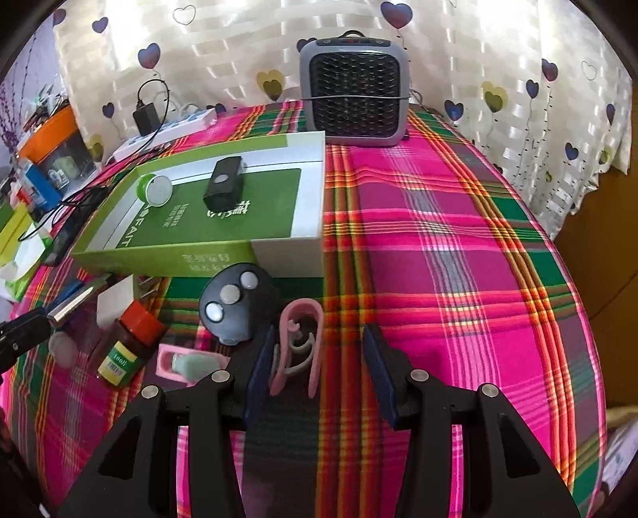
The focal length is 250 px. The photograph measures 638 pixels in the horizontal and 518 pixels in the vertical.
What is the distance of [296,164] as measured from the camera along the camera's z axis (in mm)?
236

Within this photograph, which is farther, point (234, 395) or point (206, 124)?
point (206, 124)

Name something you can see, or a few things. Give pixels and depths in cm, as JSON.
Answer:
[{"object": "brown bottle", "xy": [126, 342], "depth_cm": 10.6}, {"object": "black remote", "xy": [232, 305], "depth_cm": 12.0}, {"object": "grey fan heater", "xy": [355, 92], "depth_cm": 20.3}, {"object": "green box", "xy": [310, 248], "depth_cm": 13.1}, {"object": "green-white spool", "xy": [156, 190], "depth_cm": 20.5}]

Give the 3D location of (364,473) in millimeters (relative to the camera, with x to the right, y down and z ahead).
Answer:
(22, 97, 83)

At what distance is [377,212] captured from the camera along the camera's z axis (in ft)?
0.607

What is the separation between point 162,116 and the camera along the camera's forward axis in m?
0.416

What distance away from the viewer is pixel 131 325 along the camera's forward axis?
0.110m

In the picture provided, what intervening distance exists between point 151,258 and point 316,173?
0.163 meters

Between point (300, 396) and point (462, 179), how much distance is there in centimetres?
24.8

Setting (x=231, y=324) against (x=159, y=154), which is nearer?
(x=231, y=324)

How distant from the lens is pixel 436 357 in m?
0.115

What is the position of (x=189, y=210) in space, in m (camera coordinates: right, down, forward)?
(-0.122, -0.054, 0.208)

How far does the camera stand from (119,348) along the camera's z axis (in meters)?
0.102

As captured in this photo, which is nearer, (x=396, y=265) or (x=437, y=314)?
(x=437, y=314)

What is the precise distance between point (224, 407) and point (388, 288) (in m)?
0.112

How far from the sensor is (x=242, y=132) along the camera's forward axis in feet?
1.090

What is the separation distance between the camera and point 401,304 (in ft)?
0.448

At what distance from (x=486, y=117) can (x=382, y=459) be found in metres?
0.639
